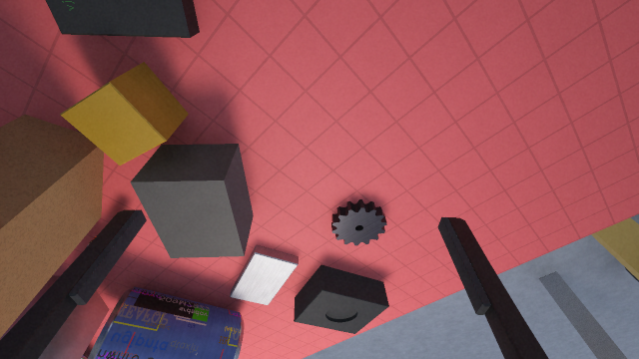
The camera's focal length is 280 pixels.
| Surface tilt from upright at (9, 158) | 0° |
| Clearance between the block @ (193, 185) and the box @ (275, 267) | 3.3 cm |
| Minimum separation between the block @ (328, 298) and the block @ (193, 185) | 8.2 cm |
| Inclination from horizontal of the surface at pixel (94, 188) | 90° |
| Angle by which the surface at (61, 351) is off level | 90° |
